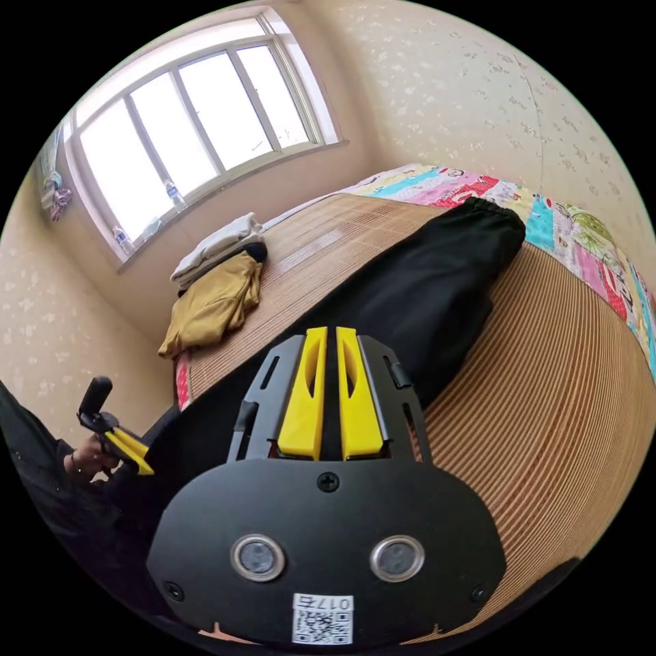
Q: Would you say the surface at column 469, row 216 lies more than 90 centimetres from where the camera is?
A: no
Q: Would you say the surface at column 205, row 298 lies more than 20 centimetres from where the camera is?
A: yes
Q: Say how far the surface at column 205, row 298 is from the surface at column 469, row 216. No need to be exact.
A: 30 inches or so.
